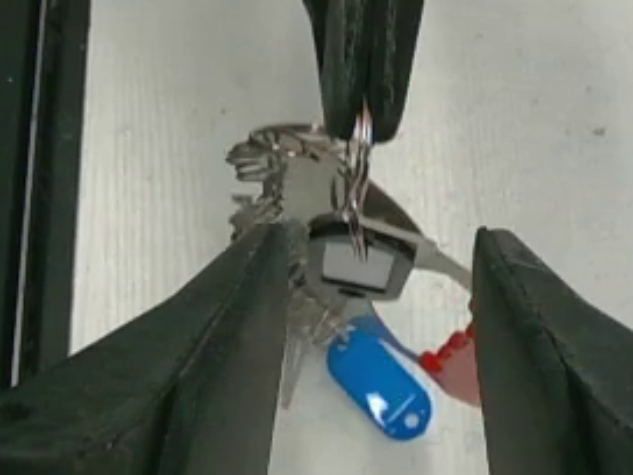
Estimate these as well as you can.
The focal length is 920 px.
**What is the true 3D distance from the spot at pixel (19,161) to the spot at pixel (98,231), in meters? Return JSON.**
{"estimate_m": 0.047}

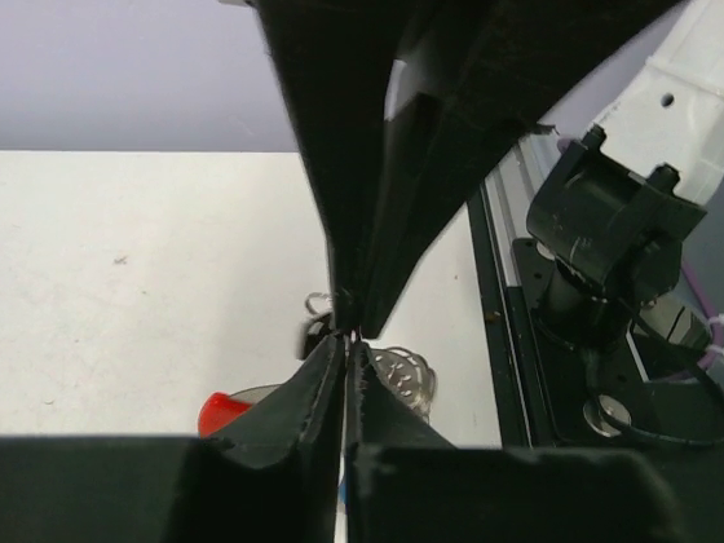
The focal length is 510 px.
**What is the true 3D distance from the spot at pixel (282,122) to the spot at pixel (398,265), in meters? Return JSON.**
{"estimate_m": 0.523}

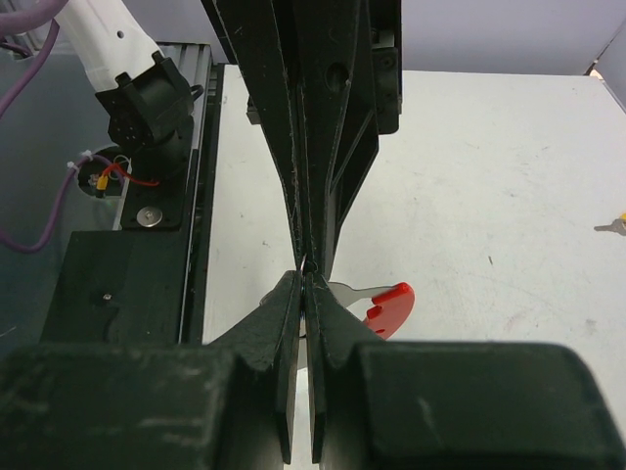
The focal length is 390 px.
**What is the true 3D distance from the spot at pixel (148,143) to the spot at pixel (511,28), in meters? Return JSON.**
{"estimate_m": 0.660}

